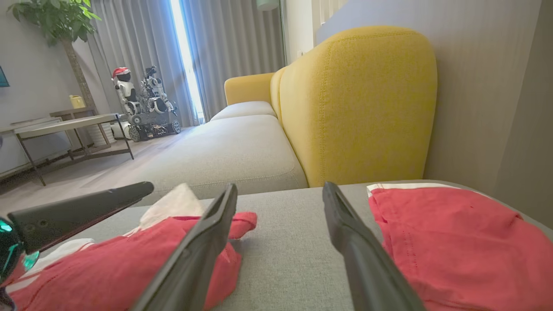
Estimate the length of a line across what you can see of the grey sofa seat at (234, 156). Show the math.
Actual span ≈ 49.3 cm
Endpoints: (151, 165), (293, 150)
Span in the image = sqrt((293 - 151)^2 + (165 - 150)^2) = 143 px
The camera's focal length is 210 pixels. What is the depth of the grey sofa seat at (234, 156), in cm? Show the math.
Depth = focal length * actual span / span in the image = 210 * 49.3 / 143 = 72.4 cm
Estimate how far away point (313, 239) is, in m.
0.276
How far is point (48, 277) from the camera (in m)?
0.194
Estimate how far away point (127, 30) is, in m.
3.099
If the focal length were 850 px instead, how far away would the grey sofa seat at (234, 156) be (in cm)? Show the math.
Depth = focal length * actual span / span in the image = 850 * 49.3 / 143 = 293.0 cm
